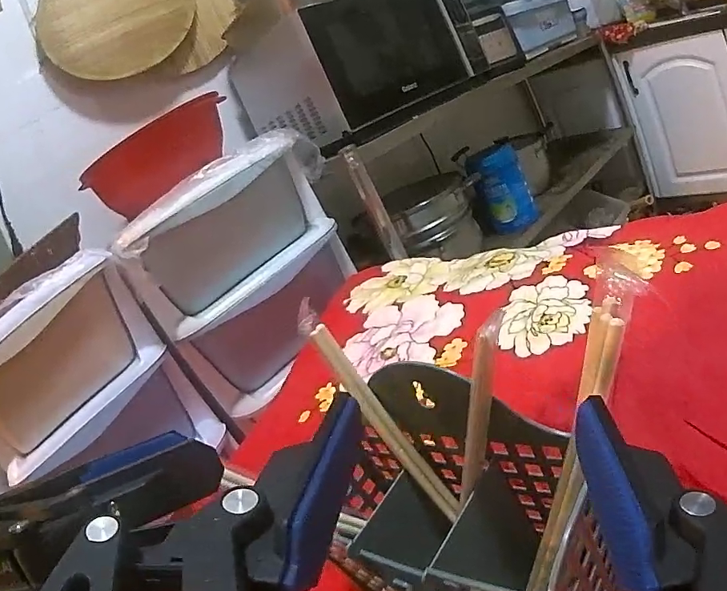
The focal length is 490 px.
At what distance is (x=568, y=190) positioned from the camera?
47.00 inches

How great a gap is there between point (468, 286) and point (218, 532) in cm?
52.3

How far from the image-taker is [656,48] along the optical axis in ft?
4.094

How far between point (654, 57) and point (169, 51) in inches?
56.72

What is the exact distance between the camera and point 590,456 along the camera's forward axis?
0.301ft

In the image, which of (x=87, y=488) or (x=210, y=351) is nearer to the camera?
(x=87, y=488)

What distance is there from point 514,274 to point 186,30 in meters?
0.906

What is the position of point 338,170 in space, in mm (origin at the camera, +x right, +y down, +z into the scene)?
(-49, -217, 850)

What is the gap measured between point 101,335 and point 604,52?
1633mm

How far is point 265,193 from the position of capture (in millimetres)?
778

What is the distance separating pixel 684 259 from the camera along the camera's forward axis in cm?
41.1

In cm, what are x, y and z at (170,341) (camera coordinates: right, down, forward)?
(-31.2, 7.2, 74.3)

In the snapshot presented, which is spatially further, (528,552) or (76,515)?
(528,552)

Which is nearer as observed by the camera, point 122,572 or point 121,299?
point 122,572

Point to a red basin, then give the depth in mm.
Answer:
[151, 167], 707 mm

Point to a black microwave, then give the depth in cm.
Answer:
(391, 59), 89.1 cm

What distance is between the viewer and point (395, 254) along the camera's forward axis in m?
0.869

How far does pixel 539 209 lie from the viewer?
3.777 feet

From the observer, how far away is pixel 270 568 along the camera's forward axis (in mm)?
71
